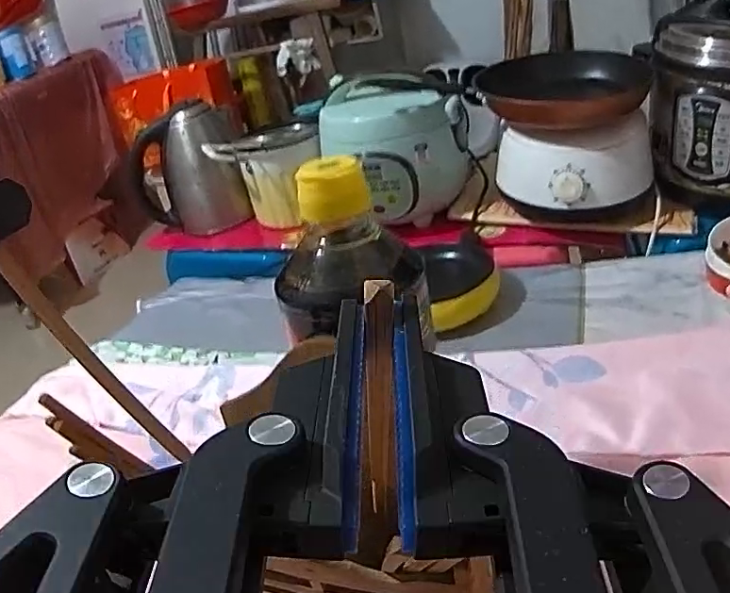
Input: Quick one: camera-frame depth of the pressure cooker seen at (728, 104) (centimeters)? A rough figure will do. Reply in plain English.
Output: The range from the camera to the pressure cooker seen at (728, 104) is 59 cm.
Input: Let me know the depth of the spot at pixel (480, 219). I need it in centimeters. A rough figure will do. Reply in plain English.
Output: Relative to the camera, the spot at pixel (480, 219) sits at a depth of 81 cm.
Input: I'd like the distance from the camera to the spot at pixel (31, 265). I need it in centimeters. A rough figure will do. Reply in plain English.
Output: The spot at pixel (31, 265) is at a depth of 161 cm.
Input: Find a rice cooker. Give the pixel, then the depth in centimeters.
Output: (394, 151), 76 cm
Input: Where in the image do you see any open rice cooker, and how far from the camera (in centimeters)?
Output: This photo doesn't show any open rice cooker.
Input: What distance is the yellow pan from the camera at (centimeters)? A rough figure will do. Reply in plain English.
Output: Relative to the camera, the yellow pan sits at a depth of 61 cm.
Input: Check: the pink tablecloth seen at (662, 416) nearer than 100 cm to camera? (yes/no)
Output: Yes.
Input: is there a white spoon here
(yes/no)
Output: No.
